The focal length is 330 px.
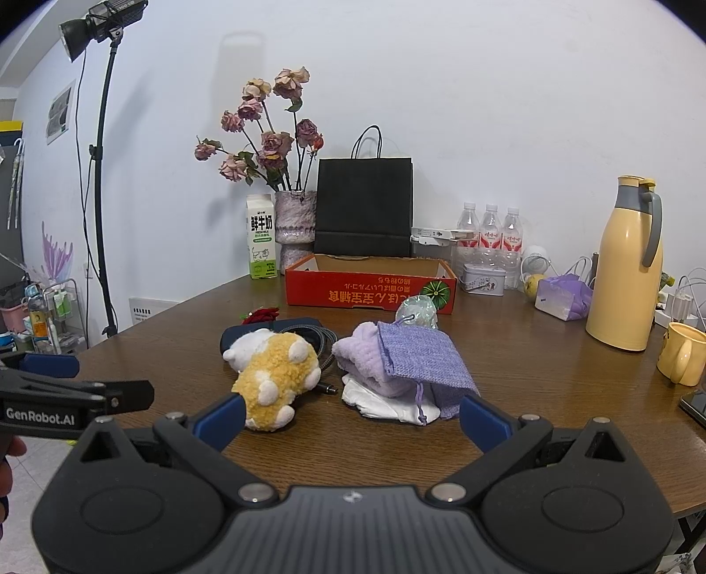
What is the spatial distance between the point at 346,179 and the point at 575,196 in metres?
0.66

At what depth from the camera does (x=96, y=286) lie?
1341 mm

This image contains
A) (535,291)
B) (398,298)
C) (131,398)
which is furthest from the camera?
(535,291)

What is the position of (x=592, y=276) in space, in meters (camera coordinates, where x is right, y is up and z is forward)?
(0.696, 0.122, 0.768)

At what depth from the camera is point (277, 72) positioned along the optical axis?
0.83 m

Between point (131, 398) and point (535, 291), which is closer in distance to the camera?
point (131, 398)

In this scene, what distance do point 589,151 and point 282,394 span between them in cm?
101.7

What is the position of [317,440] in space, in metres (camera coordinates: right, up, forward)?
(-0.032, -0.109, 0.279)

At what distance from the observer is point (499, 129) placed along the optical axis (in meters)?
0.74

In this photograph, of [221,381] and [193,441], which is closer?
[193,441]

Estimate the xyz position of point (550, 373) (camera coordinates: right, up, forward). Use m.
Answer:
(0.269, -0.076, 0.388)

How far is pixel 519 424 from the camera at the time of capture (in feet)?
0.30

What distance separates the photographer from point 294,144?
0.89 m

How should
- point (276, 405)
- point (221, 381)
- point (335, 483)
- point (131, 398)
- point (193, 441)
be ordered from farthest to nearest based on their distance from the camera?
point (221, 381), point (276, 405), point (335, 483), point (131, 398), point (193, 441)

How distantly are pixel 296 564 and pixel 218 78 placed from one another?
1319mm

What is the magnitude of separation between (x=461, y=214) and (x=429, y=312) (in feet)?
1.69

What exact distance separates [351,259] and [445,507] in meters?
0.80

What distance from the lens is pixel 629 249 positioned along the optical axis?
1.331 feet

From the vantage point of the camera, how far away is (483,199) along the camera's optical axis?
2.705ft

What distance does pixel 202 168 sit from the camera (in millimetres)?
1001

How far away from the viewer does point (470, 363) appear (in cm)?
42.3

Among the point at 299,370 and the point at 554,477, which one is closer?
the point at 554,477

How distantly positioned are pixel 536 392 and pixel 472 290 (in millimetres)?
467
